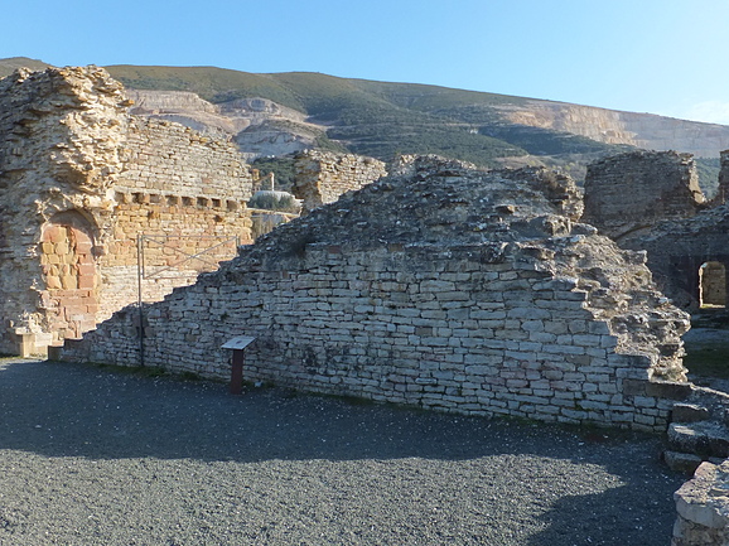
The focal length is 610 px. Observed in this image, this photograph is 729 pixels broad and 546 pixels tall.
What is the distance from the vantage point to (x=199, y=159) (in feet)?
52.6

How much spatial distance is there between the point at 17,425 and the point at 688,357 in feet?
33.6

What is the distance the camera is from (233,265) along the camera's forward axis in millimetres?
9525

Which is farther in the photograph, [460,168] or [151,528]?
[460,168]

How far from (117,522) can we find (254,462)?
149 centimetres

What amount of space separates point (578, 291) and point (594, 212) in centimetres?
1519

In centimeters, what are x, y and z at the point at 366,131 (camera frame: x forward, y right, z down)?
(7511, 32, -1711)

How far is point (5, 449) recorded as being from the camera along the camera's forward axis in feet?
21.9

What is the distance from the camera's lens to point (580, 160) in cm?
6459

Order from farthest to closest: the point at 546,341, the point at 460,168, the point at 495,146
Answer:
the point at 495,146, the point at 460,168, the point at 546,341

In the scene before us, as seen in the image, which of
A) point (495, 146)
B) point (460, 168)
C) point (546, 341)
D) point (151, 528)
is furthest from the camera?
point (495, 146)

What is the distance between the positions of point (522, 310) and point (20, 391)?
7526 millimetres

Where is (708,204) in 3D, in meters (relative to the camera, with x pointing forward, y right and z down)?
(19.30, 11.11, -2.21)

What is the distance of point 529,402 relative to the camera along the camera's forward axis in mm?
6636

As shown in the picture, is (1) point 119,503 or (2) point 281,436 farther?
(2) point 281,436

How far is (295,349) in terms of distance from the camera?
28.4ft

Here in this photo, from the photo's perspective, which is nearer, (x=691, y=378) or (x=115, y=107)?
(x=691, y=378)

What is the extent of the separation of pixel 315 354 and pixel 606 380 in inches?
152

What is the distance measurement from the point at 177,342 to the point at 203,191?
662 cm

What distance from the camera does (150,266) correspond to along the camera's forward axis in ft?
50.2

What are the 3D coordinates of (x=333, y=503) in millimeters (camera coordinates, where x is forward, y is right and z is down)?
(4740, -235, 1787)

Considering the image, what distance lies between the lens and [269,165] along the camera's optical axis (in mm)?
54364

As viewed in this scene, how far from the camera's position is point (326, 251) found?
837cm
